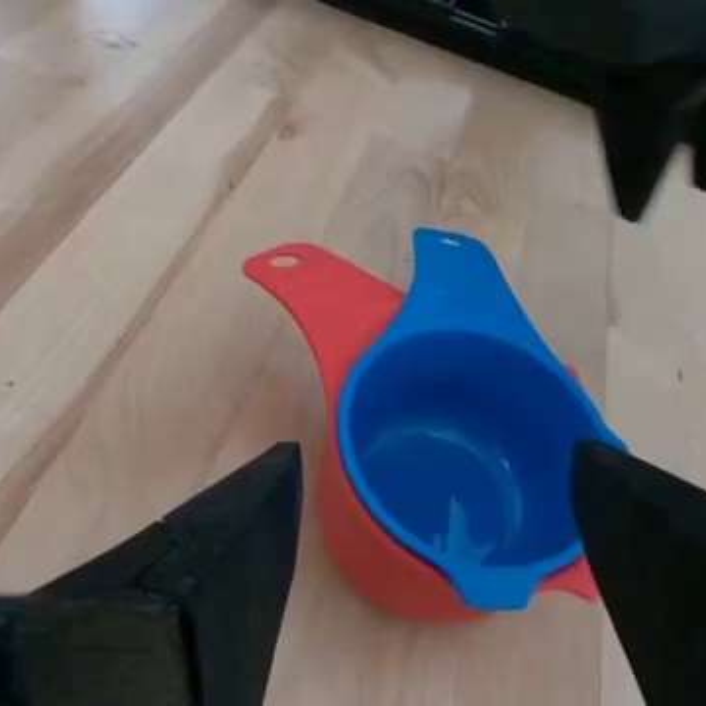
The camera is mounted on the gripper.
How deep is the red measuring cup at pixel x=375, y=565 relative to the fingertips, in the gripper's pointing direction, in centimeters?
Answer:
Looks like 5.2 cm.
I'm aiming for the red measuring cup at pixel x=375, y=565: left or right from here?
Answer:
Should be left.
